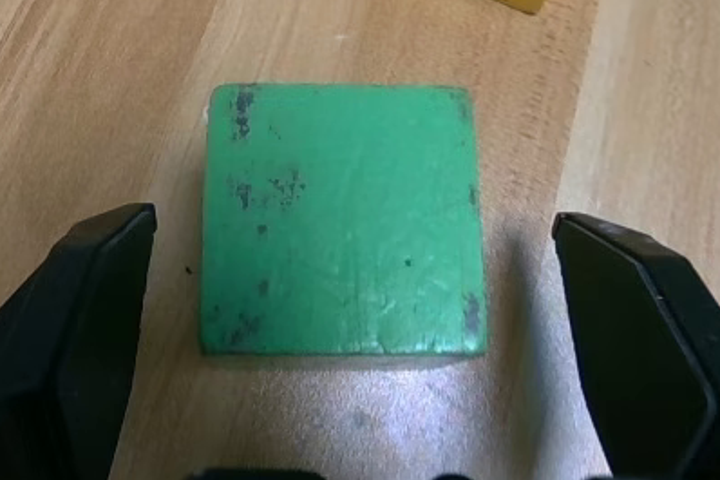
the green block, width
Answer in inches. Number only. 1.5
What depth does the camera see the green block at, in inches? Number only. 3.9
